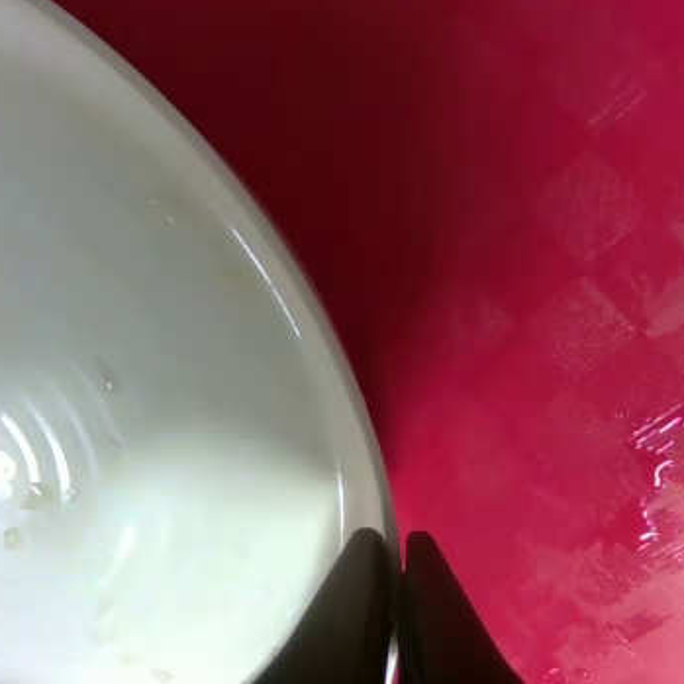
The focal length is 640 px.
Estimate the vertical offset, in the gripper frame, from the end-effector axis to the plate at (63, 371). 0.021 metres up
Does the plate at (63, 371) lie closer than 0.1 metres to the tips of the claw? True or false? true
